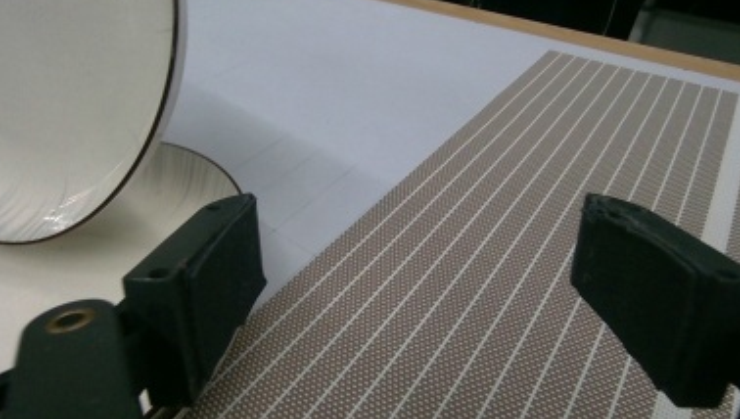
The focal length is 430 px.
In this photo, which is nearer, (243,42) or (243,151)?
(243,151)

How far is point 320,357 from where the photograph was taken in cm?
17.3

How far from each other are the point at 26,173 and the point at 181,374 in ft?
0.632

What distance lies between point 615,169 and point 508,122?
0.256 feet

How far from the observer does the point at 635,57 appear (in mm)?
390

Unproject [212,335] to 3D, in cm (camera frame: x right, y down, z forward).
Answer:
(-2.8, 2.2, 7.6)

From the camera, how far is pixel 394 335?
0.178 meters

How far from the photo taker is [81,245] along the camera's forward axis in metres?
0.216

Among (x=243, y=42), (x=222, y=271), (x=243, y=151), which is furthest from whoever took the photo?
(x=243, y=42)

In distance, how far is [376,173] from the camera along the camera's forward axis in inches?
10.25

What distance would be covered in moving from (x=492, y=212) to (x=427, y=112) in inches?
4.41

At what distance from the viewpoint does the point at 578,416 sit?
0.150m

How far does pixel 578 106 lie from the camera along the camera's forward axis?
309 millimetres

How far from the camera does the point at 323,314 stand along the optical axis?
188 millimetres

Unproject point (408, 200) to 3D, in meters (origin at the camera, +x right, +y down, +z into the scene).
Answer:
(0.022, -0.005, 0.241)

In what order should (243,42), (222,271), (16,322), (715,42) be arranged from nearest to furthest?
1. (222,271)
2. (16,322)
3. (243,42)
4. (715,42)

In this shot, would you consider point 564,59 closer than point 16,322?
No

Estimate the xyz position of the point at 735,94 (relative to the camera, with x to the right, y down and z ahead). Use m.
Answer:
(0.281, -0.088, 0.316)

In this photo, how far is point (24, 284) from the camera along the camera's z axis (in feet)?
0.658

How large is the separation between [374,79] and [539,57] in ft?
0.497

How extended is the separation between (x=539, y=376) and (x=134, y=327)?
146mm

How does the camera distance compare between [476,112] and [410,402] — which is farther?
[476,112]

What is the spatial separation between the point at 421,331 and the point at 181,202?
134 mm
